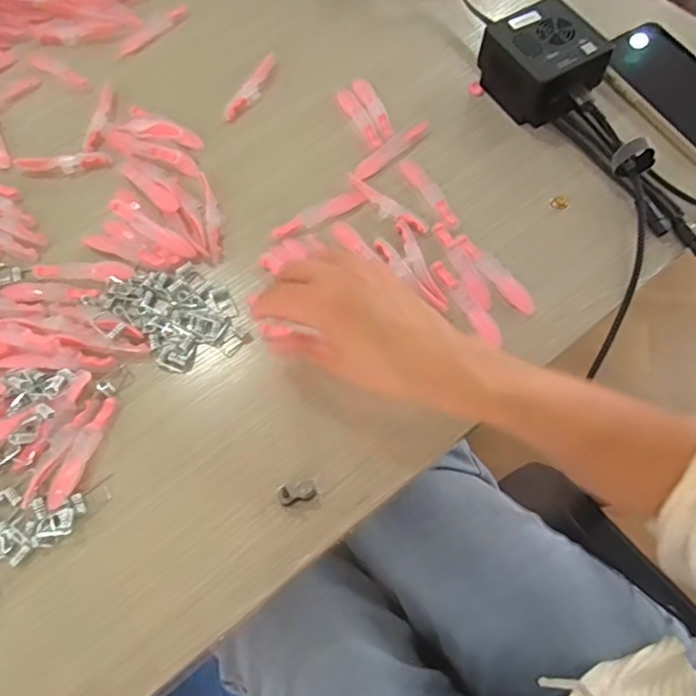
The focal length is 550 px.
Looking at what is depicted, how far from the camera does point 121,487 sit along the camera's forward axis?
360 mm

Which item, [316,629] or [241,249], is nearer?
[316,629]

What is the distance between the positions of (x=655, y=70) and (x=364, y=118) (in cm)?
27.7

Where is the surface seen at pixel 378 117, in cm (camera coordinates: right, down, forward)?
(2.5, -19.3, 46.7)

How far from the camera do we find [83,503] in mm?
354

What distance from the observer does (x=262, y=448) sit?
367 mm

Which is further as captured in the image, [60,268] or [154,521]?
[60,268]

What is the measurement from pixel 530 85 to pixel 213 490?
37.9cm

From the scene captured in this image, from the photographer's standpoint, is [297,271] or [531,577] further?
[531,577]

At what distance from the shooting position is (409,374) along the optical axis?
0.297 meters

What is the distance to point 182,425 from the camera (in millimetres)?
375

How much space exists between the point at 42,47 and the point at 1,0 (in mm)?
62

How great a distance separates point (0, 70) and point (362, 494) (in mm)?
516

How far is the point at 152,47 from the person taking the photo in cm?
51.5

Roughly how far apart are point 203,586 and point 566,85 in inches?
17.63

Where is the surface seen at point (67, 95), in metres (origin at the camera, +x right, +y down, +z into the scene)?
(-0.255, -0.230, 0.504)

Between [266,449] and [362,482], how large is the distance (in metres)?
0.068

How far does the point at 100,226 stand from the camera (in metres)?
0.435

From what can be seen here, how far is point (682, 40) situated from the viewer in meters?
0.494

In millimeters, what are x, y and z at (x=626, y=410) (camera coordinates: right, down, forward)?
(164, 37, 325)

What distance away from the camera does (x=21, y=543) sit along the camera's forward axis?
1.117 ft
